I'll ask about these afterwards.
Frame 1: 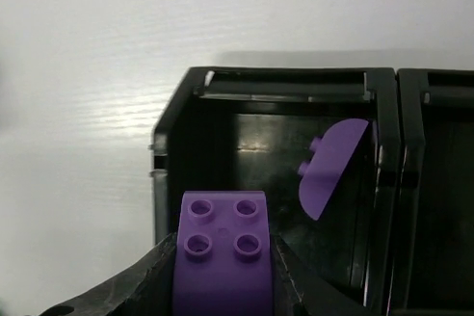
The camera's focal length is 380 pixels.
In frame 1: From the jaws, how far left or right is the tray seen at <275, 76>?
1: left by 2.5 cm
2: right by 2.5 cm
2

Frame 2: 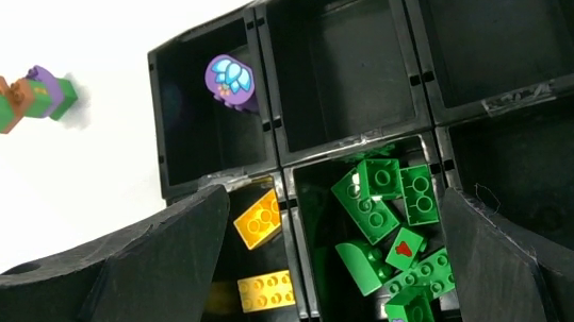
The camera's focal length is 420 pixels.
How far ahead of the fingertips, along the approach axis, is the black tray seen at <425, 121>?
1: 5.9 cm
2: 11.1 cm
2

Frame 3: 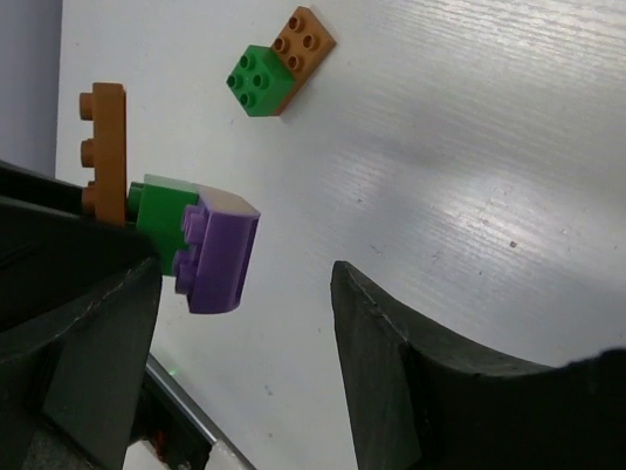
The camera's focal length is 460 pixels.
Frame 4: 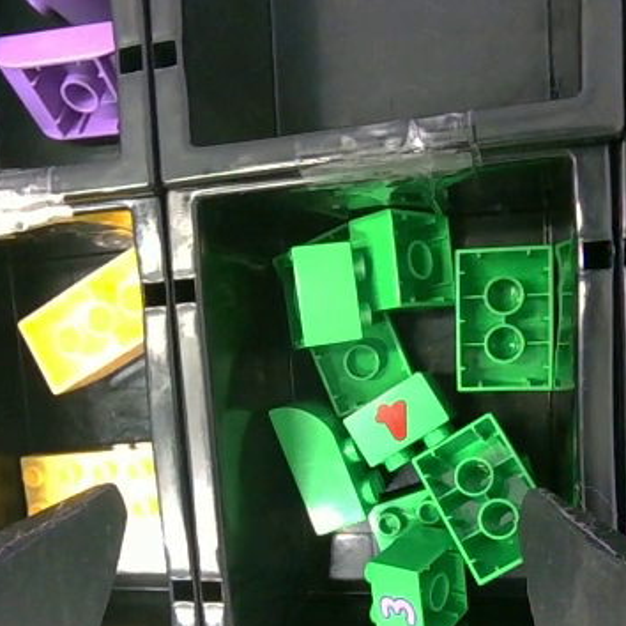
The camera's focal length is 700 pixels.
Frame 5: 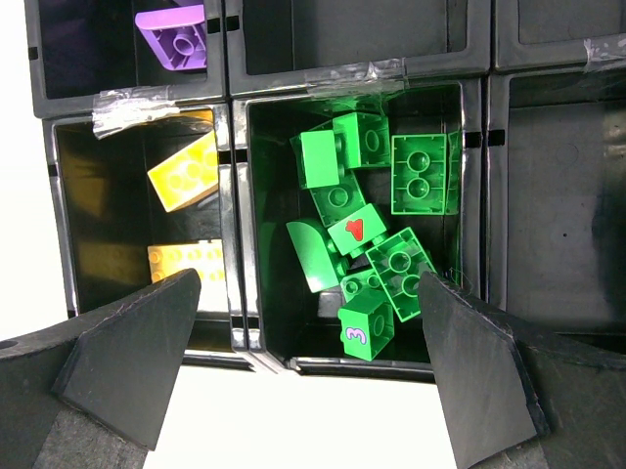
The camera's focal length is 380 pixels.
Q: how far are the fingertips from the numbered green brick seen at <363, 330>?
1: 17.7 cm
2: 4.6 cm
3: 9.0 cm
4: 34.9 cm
3

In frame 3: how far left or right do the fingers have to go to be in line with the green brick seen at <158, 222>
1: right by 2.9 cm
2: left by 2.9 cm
2

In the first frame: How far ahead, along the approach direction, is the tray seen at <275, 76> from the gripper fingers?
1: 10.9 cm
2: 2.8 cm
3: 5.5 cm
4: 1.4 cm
1

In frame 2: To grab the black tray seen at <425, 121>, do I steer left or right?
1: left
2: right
2

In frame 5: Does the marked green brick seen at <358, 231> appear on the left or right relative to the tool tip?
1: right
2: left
1

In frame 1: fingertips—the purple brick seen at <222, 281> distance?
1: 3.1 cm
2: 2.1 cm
1

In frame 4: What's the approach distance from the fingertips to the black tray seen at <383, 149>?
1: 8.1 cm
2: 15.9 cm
1

